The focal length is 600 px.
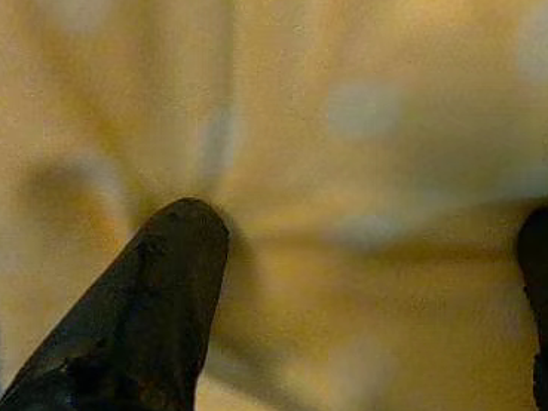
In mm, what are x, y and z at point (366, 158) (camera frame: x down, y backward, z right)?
(-7, -90, 14)

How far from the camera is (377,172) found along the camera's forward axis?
0.297 feet

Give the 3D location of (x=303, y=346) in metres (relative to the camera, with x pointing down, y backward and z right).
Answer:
(0.025, -0.108, 0.005)

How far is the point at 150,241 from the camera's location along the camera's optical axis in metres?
0.090

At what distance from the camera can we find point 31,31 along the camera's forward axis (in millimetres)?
87

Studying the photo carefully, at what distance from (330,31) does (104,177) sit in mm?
45

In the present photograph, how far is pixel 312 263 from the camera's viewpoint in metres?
0.104

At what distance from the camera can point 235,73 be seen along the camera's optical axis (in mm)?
89

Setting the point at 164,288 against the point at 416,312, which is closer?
the point at 164,288

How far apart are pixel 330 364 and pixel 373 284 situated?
0.67 inches

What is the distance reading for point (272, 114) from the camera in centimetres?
9.1

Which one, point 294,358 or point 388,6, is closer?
point 388,6

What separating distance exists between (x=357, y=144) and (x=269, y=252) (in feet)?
0.092

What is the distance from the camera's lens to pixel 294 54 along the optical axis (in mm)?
84

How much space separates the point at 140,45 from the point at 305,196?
3.5 centimetres

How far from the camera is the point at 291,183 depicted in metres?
0.098

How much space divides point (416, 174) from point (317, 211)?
18 millimetres

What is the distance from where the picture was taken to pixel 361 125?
0.087m

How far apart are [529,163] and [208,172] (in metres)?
0.051

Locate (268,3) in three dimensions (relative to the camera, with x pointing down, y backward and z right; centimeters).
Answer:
(-2.8, -8.2, -0.1)
